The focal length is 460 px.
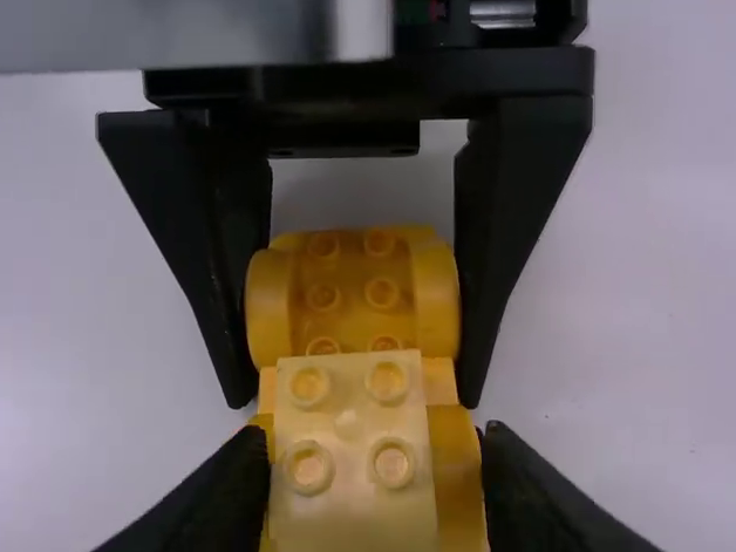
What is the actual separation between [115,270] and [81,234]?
0.073 feet

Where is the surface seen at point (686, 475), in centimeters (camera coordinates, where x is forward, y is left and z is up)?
(12.3, -8.7, -5.5)

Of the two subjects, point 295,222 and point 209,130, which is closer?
point 209,130

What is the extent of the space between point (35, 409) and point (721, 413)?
203mm

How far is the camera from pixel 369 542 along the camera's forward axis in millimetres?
82

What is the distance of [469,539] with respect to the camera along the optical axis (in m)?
0.095

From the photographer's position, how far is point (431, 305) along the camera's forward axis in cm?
11.0

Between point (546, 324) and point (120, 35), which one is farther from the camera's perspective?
point (546, 324)

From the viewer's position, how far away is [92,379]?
142mm

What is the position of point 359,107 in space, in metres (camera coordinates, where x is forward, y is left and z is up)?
(0.093, 0.002, 0.034)

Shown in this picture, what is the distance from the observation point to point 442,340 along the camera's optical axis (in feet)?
0.365

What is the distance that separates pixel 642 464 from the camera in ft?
0.409

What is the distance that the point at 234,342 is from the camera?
0.118 metres

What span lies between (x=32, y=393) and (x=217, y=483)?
0.108 metres

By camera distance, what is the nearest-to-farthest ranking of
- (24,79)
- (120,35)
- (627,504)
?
(120,35) → (627,504) → (24,79)

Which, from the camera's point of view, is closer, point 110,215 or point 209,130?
point 209,130

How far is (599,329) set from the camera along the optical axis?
14.3 centimetres

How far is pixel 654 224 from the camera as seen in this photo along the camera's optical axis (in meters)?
0.160

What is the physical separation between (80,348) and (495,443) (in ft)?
0.433

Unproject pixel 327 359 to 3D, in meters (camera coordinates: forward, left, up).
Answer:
(0.095, 0.008, -0.017)

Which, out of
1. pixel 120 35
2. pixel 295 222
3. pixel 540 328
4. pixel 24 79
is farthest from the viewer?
pixel 24 79

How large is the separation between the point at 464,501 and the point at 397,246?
61mm

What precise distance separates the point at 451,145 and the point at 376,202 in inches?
1.56
